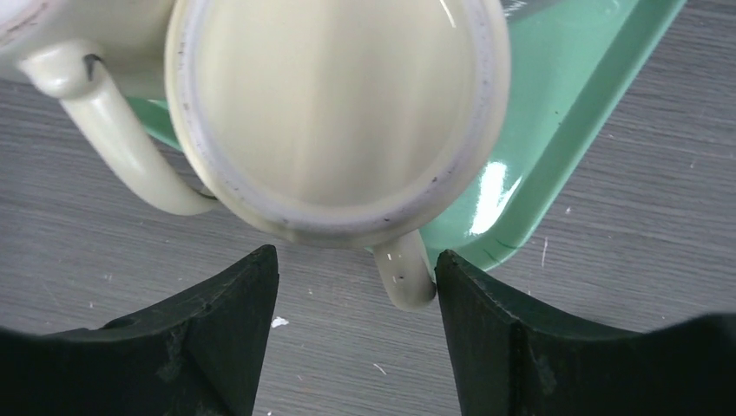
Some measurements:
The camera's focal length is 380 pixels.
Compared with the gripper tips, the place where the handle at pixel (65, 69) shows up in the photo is higher.
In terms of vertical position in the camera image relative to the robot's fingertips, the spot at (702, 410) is further down.
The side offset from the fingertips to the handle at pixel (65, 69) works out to 7.0 cm to the left.
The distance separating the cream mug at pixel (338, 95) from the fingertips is 6.8 cm.
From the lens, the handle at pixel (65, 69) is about 9.1 cm away.
